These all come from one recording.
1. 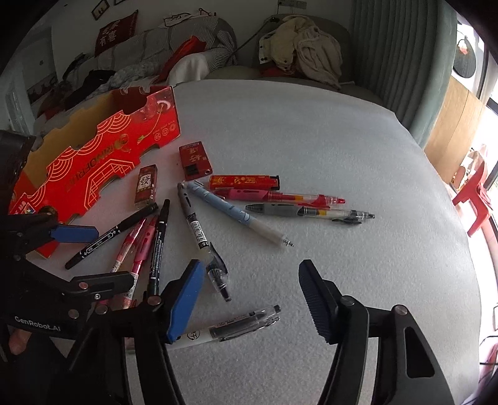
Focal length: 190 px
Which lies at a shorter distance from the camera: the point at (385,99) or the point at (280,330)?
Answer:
the point at (280,330)
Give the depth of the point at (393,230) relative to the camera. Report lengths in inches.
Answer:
~7.0 inches
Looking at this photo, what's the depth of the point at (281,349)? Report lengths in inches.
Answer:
~4.5 inches
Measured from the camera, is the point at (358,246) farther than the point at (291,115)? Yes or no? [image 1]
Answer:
no
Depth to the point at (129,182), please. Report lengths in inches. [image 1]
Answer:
~8.7 inches
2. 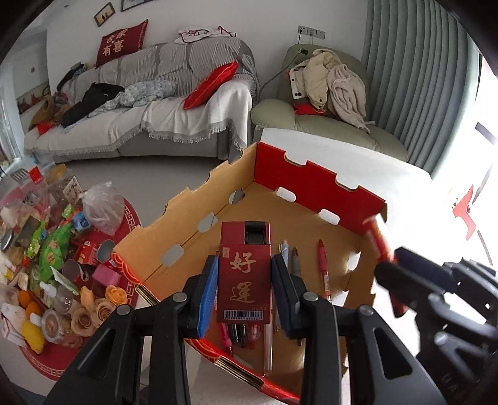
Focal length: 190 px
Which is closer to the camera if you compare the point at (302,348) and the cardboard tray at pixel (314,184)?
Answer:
the point at (302,348)
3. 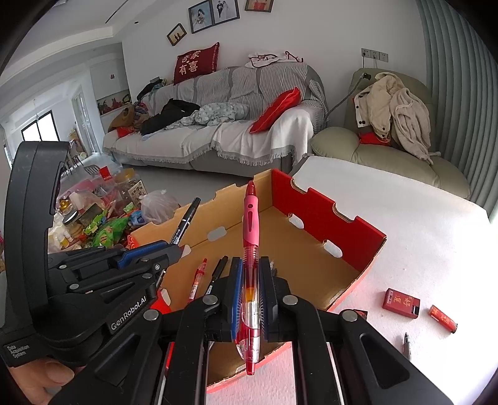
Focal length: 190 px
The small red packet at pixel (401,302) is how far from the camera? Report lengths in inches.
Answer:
~7.6 inches
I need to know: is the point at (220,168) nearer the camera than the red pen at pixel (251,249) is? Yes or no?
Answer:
no
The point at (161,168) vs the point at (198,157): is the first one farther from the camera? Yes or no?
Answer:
yes
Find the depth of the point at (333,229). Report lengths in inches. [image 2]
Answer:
~11.9 inches
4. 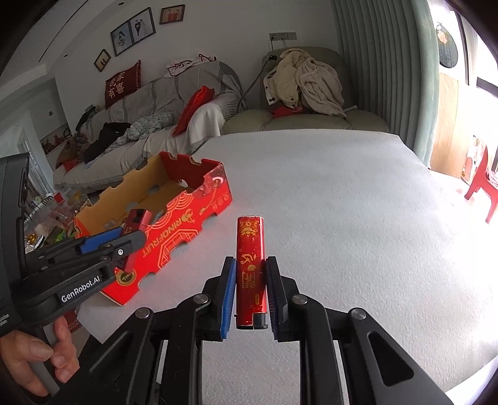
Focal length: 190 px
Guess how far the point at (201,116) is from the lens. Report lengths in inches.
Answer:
~40.1 inches
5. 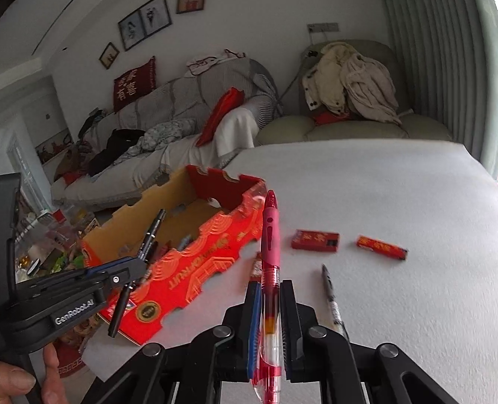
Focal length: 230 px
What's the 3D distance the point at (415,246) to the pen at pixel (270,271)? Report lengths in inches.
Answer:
~10.5 inches
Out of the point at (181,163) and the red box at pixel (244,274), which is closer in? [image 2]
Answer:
the red box at pixel (244,274)
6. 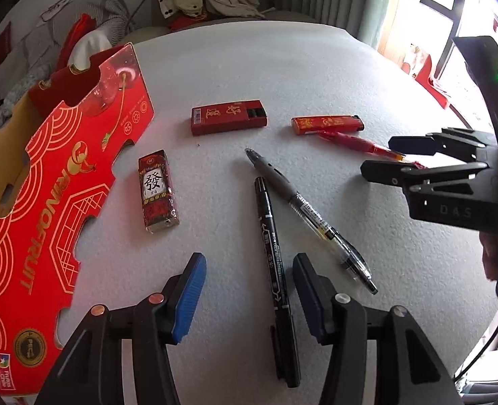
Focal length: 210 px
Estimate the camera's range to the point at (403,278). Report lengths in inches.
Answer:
~4.5 inches
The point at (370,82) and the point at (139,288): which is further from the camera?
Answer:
the point at (370,82)
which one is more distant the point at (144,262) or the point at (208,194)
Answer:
the point at (208,194)
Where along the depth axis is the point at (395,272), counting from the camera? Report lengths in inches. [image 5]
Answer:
~9.4 inches
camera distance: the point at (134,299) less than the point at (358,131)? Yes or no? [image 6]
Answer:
yes
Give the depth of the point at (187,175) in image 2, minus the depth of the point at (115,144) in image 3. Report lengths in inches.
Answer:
-31.5 inches
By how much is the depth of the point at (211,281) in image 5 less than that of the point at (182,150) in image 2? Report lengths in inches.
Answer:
30.9 inches
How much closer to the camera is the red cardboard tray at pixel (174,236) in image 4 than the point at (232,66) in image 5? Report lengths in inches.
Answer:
51.8 inches
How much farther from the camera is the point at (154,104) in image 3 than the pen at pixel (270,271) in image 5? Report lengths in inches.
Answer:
73.7 inches
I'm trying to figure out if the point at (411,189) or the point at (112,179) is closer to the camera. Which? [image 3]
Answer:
the point at (411,189)
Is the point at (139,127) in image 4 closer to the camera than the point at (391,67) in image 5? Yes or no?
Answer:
no
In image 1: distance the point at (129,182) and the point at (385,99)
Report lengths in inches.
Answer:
~46.4 inches
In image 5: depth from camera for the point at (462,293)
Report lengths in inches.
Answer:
~6.7 inches
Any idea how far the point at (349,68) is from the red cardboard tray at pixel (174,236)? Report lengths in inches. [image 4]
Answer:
~70.4 inches
